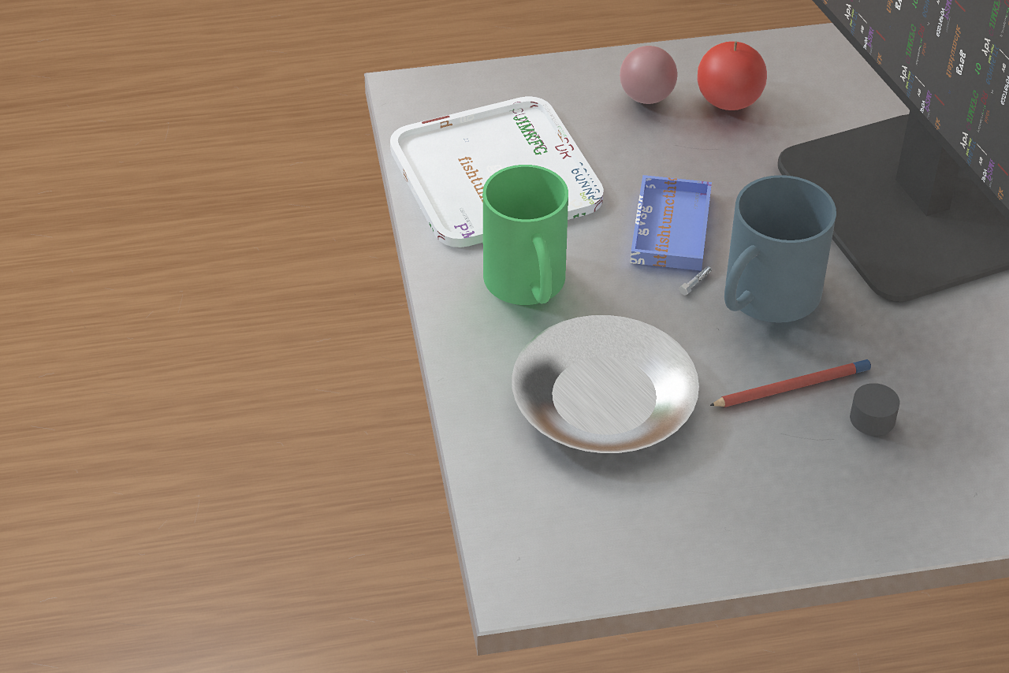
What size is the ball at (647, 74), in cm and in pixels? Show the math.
Physical span ≈ 5.6 cm
Opposite edges: (619, 74), (677, 74)
Span in pixels = 677 − 619 = 58 px
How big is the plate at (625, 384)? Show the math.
Physical span ≈ 15.6 cm
Opposite edges: (512, 384), (698, 384)
Span in pixels = 698 − 512 = 186 px
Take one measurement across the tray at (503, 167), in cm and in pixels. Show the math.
Physical span ≈ 16.8 cm
Opposite edges: (412, 192), (577, 148)
Span in pixels = √((577 − 412)² + (192 − 148)²) = 171 px
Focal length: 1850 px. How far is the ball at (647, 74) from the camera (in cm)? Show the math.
Distance from the camera = focal length × physical span / span in pixels = 1850 × 5.6 / 58 = 178.6 cm
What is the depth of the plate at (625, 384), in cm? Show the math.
Distance from the camera = focal length × physical span / span in pixels = 1850 × 15.6 / 186 = 155.2 cm
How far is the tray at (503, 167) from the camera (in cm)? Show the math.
Distance from the camera = focal length × physical span / span in pixels = 1850 × 16.8 / 171 = 181.8 cm
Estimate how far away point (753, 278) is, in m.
1.600
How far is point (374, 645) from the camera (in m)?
2.270
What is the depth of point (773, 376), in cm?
158.2
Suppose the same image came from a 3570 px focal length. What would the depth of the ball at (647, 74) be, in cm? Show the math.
Distance from the camera = focal length × physical span / span in pixels = 3570 × 5.6 / 58 = 344.7 cm
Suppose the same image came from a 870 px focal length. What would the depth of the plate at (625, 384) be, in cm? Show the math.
Distance from the camera = focal length × physical span / span in pixels = 870 × 15.6 / 186 = 73.0 cm
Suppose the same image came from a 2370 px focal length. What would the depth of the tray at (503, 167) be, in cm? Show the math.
Distance from the camera = focal length × physical span / span in pixels = 2370 × 16.8 / 171 = 232.8 cm
